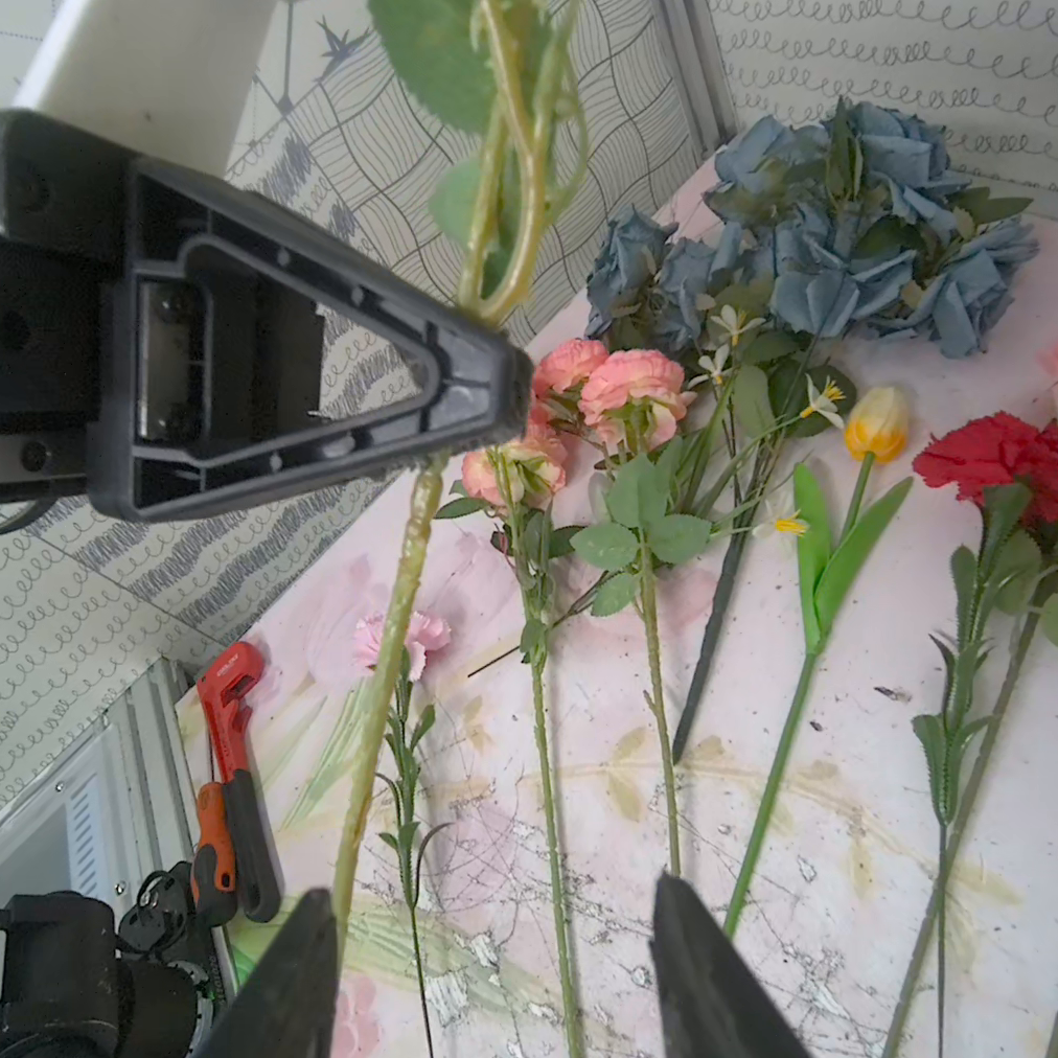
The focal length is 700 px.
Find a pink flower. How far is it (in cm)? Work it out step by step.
Location: (630, 401)
Edge pixels: (579, 407), (683, 395)
Size in pixels = √((683 − 579)² + (407 − 395)²) = 105 px
Actual size ≈ 7.0 cm
Depth = focal length × actual size ÷ size in pixels = 700 × 7.0 ÷ 105 = 46.7 cm
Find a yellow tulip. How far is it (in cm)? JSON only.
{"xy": [881, 419], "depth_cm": 40.3}
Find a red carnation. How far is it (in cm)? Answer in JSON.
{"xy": [999, 450], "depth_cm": 33.5}
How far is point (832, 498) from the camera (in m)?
0.422
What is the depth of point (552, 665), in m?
0.466
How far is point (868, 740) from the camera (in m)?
0.354
